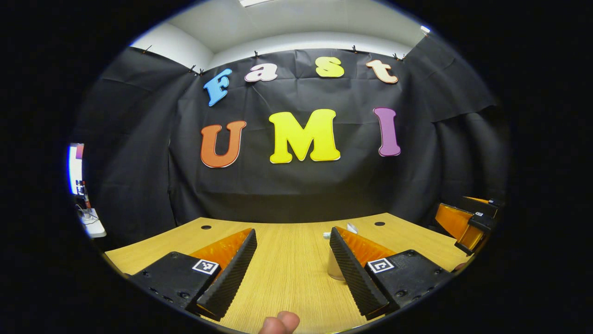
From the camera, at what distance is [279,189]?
0.492 m

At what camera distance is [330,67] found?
1.695 ft

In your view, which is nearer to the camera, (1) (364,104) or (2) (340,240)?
(2) (340,240)

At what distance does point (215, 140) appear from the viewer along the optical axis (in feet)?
1.704

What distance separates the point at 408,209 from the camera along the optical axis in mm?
460

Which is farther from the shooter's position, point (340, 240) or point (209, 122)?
point (209, 122)

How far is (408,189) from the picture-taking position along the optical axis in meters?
0.462

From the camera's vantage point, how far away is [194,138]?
0.524m

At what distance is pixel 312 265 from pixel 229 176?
423 mm

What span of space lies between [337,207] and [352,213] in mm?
72

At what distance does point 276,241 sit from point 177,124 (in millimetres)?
736

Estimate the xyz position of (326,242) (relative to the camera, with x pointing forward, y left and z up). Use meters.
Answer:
(0.344, -0.085, -0.219)

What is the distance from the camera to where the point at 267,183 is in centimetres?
49.5

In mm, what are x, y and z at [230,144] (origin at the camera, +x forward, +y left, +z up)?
(520, 244, 113)

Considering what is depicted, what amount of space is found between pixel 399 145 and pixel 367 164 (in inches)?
7.24

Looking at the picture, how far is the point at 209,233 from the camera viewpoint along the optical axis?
37.7 cm
